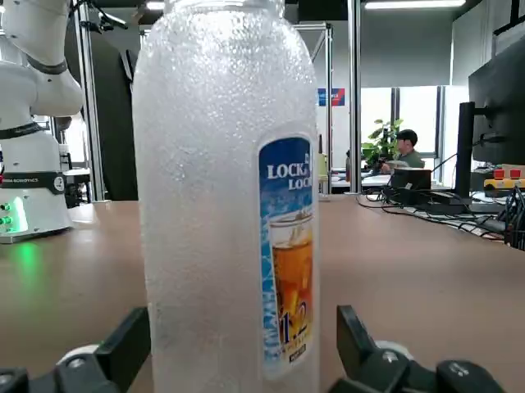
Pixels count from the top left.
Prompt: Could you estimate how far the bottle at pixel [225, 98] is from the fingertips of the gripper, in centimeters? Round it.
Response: Around 10 centimeters.

